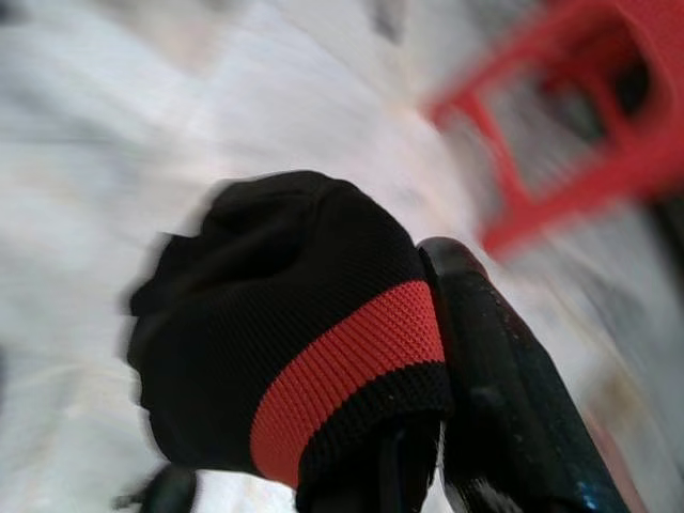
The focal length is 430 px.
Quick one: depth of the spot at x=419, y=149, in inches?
It's about 33.1 in away.
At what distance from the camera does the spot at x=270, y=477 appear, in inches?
About 2.6 in.
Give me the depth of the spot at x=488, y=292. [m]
The depth is 0.069 m.
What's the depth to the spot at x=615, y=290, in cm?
Looks like 91.8 cm.
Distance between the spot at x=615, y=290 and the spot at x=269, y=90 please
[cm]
My estimate is 82.1 cm.
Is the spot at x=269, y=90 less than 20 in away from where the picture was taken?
no
